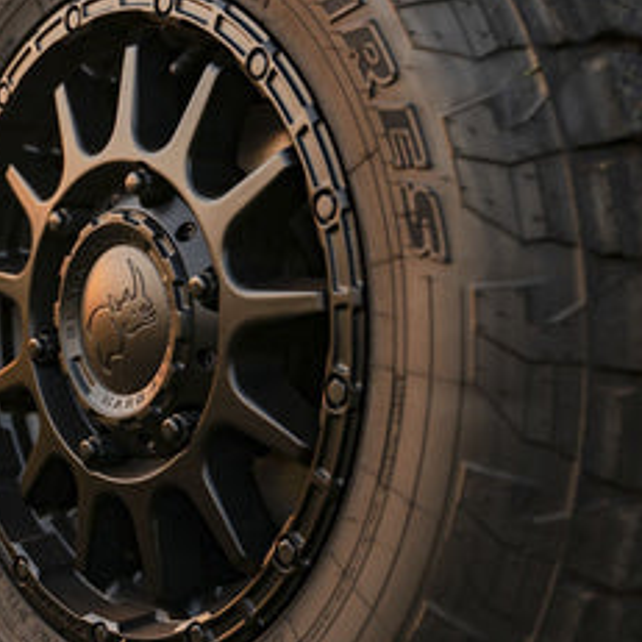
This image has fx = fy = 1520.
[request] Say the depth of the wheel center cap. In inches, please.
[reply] 39
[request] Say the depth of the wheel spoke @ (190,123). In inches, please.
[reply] 38
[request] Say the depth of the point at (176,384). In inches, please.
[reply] 37
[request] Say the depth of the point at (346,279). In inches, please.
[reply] 34
